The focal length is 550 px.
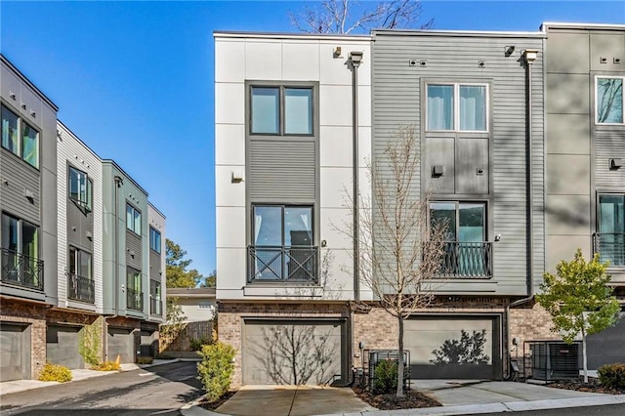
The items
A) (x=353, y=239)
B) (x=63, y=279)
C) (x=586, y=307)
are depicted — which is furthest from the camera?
(x=63, y=279)

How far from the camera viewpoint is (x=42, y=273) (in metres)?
18.1

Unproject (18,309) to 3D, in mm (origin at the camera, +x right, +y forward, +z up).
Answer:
(-9163, 17250, -3146)

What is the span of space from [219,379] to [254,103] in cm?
671

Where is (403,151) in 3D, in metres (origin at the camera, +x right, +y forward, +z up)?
(2.21, 13.39, 1.36)

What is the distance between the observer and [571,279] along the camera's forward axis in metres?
11.8

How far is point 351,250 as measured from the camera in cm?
1377

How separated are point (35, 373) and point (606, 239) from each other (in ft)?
57.9

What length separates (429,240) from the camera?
40.2ft

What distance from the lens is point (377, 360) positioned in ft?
40.1

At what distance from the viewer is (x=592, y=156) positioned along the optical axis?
1419 centimetres

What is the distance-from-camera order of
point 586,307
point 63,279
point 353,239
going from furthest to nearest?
point 63,279, point 353,239, point 586,307

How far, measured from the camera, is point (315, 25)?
24.6m

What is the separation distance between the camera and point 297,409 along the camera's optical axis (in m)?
10.6

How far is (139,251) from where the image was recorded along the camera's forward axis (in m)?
29.0

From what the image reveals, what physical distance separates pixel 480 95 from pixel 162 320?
24.5 m

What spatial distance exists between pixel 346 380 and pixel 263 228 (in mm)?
4370

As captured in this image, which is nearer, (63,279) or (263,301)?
(263,301)

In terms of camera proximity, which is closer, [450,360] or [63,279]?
[450,360]

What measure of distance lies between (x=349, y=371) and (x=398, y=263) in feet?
14.0

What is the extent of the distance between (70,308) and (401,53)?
592 inches

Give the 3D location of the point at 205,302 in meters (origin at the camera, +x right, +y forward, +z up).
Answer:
(-7.25, 37.59, -6.39)

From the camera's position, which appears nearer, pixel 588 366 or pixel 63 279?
pixel 588 366
